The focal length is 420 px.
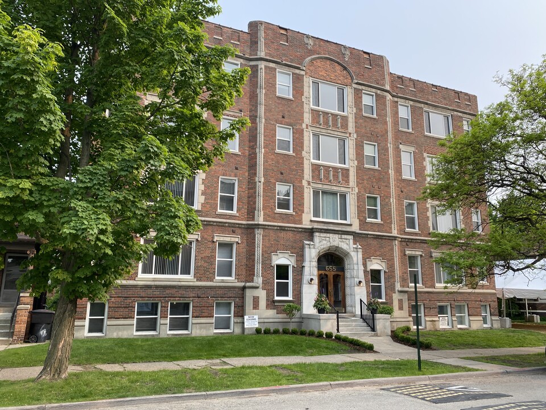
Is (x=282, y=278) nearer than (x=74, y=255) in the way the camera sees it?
No

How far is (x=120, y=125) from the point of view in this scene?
976 centimetres

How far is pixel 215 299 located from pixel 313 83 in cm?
1304

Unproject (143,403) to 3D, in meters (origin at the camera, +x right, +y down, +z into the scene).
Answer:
(-2.54, 3.89, 8.33)

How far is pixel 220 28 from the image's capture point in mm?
22547

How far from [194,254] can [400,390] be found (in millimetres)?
11956

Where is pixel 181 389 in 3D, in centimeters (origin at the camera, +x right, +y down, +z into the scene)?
(-196, 394, 906)

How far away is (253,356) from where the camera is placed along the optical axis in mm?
14180

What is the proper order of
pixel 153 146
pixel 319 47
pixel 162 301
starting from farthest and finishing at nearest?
pixel 319 47, pixel 162 301, pixel 153 146

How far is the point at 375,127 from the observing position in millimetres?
25297

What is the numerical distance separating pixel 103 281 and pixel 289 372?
210 inches

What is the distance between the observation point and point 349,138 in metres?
24.2

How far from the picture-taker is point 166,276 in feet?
62.4

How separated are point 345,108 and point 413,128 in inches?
214

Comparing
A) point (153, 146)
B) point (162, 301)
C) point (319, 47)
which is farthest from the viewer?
point (319, 47)

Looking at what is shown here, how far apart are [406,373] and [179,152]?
8400mm

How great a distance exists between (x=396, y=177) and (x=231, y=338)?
1422 cm

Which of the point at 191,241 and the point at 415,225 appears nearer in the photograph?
the point at 191,241

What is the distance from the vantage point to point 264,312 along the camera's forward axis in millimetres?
20062

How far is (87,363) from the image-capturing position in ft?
39.9

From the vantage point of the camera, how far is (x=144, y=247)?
1059 cm

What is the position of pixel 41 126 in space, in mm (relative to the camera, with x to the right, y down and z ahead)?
(-4453, -1514, 8156)

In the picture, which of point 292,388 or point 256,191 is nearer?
point 292,388
